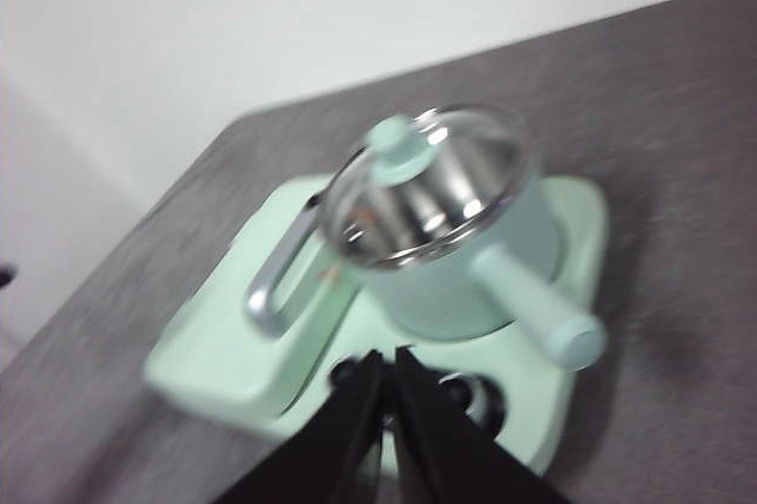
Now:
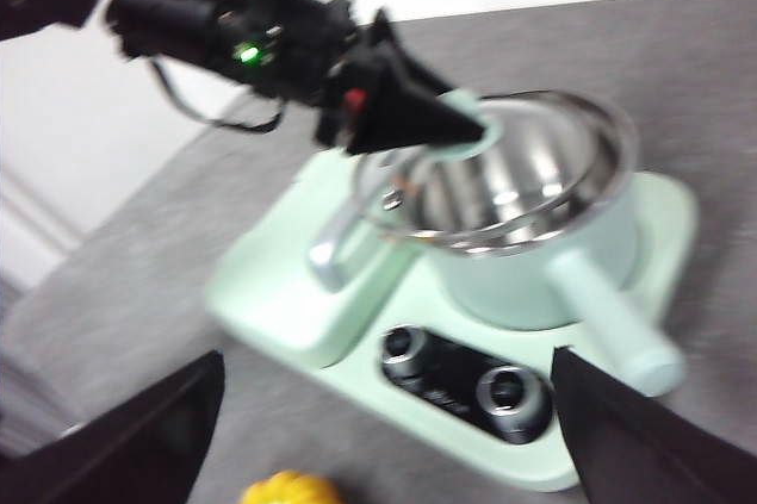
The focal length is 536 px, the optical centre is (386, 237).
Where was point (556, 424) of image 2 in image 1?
[506, 422]
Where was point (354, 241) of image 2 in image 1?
[291, 287]
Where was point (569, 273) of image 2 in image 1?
[490, 269]
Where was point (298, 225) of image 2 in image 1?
[236, 282]
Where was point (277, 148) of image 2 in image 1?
[217, 222]
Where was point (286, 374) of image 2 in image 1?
[242, 440]
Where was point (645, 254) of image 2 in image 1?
[565, 248]
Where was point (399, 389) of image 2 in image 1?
hidden
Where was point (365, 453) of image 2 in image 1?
hidden
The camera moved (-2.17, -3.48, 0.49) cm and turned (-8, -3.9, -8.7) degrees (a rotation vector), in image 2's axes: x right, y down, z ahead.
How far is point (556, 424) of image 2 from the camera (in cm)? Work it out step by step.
Match in image 1: (506, 422)
Lens distortion: small
Without the rotation = (506, 422) rotated by (8, 3.9, 8.7) degrees = (516, 362)
Disparity in y = 362 - 424 = -62 px
Pixels from centre = 362 - 237 = 125 px
Depth = (focal length * move down - pixels from centre * move ahead) / disparity = (536 * (-3.48) - 125 * 0.49) / (-62) = (-1865.28 - 61.25) / (-62) = -1926.53 / (-62) = 31.1 cm
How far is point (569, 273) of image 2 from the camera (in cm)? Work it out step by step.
Match in image 1: (490, 269)
Lens distortion: small
Without the rotation = (490, 269) rotated by (8, 3.9, 8.7) degrees = (528, 213)
Disparity in y = 213 - 273 = -60 px
Pixels from centre = 213 - 237 = -24 px
Depth = (focal length * move down - pixels from centre * move ahead) / disparity = (536 * (-3.48) - (-24) * 0.49) / (-60) = (-1865.28 - (-11.76)) / (-60) = -1853.52 / (-60) = 30.9 cm
